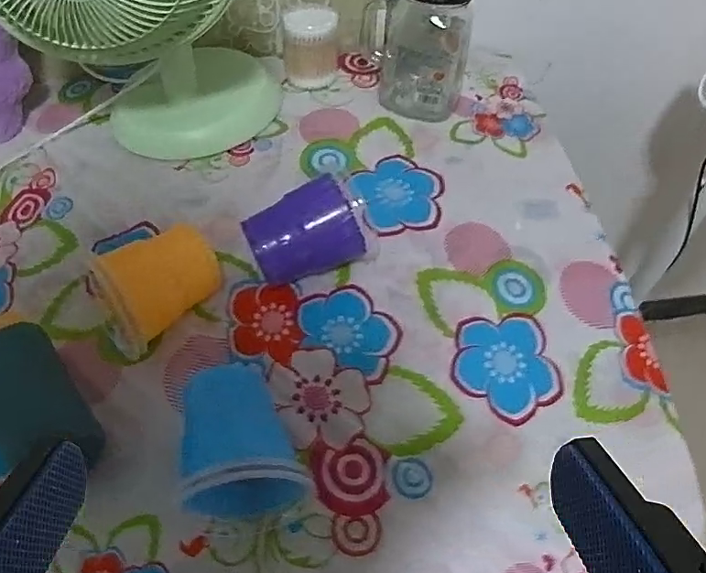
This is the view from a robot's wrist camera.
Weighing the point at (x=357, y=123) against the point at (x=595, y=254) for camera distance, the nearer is the point at (x=595, y=254).
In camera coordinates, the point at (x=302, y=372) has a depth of 0.376 m.
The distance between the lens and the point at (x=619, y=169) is 0.832 m.
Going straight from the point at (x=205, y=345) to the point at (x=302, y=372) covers 0.072 m.
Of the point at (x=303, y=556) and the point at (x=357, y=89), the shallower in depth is the point at (x=303, y=556).
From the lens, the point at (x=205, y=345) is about 0.384 m away.
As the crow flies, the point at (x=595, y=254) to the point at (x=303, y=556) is 0.332 m.
